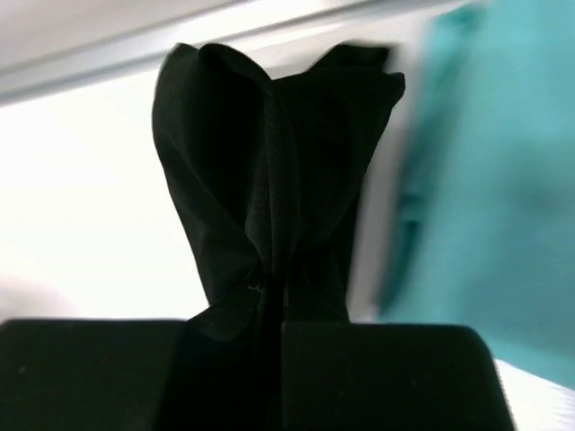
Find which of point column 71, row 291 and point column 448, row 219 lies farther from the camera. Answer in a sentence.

Comparing how far point column 71, row 291 and point column 448, row 219 are from the camera, the farther is point column 71, row 291.

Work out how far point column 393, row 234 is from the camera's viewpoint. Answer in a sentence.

In camera coordinates, point column 393, row 234 has a depth of 21.9 centimetres.

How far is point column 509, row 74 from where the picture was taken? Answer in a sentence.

Point column 509, row 74 sits 18.3 centimetres from the camera.

